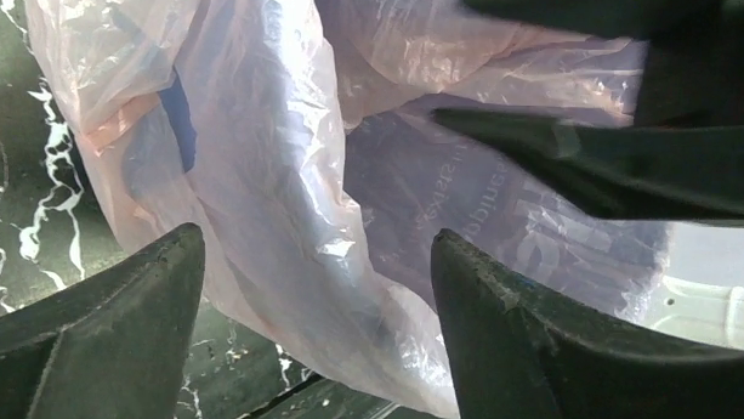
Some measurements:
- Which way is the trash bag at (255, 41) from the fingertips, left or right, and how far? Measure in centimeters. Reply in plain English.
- Should be 1.4 cm left.
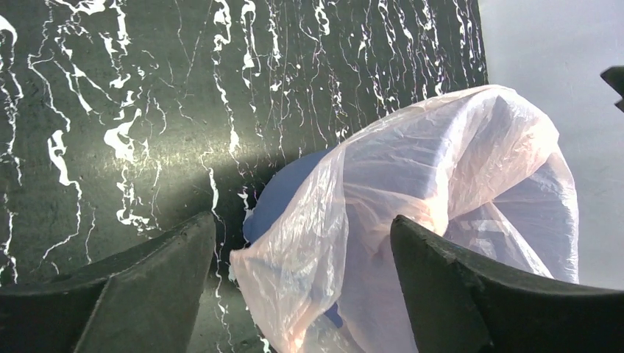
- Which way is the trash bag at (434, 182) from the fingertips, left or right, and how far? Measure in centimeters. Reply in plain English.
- Should be 6.9 cm right.
